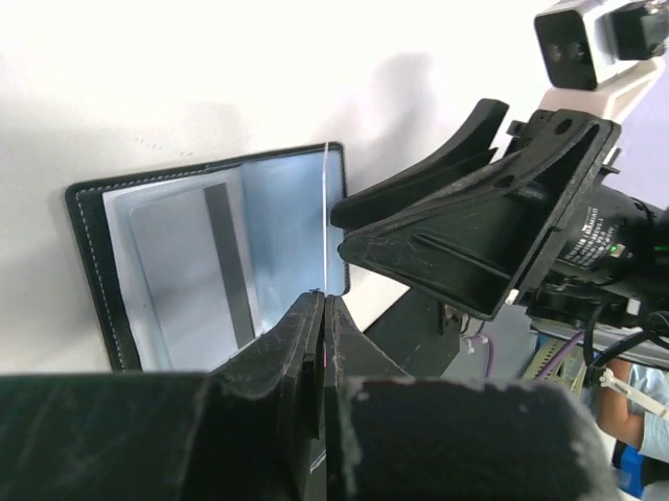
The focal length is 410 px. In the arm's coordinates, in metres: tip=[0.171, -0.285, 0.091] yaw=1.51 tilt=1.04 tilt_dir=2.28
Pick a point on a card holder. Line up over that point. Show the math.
Card holder: at (199, 253)
Going straight down, the gripper lands at: (211, 263)
Error right in the image ≈ -0.005 m
Error up in the image ≈ 0.007 m
Image right, in the arm's axes = (cos(yaw), sin(yaw)) = (cos(1.51), sin(1.51)) = (0.061, 0.998)
Image up, in the arm's axes = (-sin(yaw), cos(yaw)) = (-0.998, 0.061)
Move = error right · image right + error up · image up = -0.005 · (0.061, 0.998) + 0.007 · (-0.998, 0.061) = (-0.007, -0.005) m
Target = tip + move = (0.171, -0.285) + (-0.007, -0.005) = (0.164, -0.290) m
Distance to move = √((-0.007)² + (-0.005)²) = 0.009 m
Already lined up (within 0.02 m)? 0.009 < 0.02, so yes
